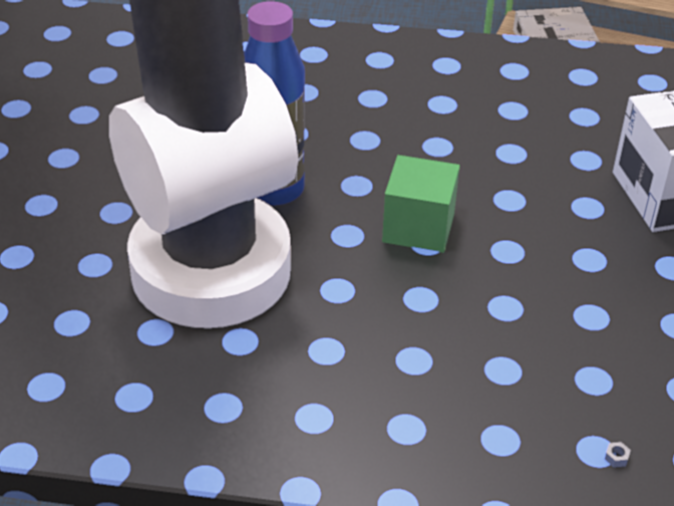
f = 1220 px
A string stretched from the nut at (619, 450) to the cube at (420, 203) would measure 21.5cm.
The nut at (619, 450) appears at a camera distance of 73.4cm.
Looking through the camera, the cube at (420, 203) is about 83.9cm away.
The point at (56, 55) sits 103.9cm from the camera.
